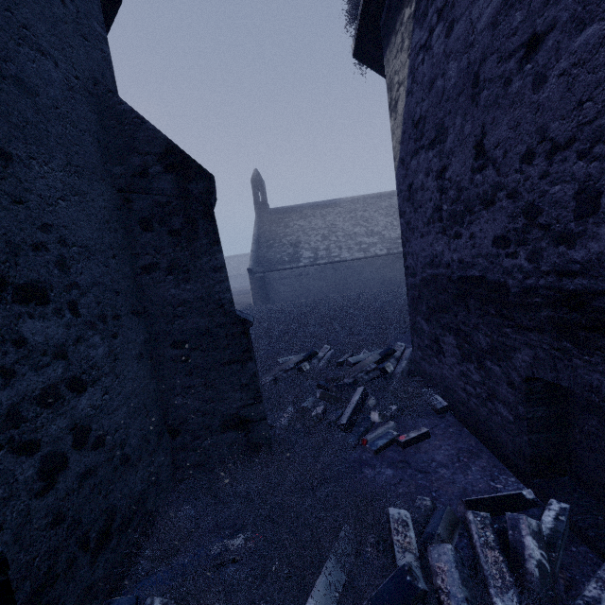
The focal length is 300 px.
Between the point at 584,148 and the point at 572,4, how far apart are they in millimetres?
967

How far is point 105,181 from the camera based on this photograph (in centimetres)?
326

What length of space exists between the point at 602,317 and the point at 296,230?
27311mm

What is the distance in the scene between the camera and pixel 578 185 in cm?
225

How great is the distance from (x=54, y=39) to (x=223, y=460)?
4.89m

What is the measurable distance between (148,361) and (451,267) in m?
4.22

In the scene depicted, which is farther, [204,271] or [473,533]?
[204,271]

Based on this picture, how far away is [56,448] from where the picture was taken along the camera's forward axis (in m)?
2.28

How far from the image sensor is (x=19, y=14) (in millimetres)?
2461

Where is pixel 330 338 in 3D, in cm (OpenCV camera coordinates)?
(99, 129, 1076)

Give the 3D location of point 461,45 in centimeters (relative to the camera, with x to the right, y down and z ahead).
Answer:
(178, -287, 338)

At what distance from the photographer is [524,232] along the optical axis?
2855 mm

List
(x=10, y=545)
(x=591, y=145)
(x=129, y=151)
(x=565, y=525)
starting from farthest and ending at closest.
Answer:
(x=129, y=151), (x=565, y=525), (x=591, y=145), (x=10, y=545)

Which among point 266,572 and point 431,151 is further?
point 431,151

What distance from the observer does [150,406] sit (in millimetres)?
3529

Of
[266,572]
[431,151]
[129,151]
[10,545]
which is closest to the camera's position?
[10,545]

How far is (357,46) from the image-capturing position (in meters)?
6.12

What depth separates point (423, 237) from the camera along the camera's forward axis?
17.3ft

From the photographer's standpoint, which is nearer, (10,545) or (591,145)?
(10,545)

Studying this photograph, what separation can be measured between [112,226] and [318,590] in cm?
382

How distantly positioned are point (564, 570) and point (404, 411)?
2747 millimetres

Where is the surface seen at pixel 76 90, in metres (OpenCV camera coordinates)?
(-2.24, -2.10, 3.00)

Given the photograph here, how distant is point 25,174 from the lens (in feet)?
7.62
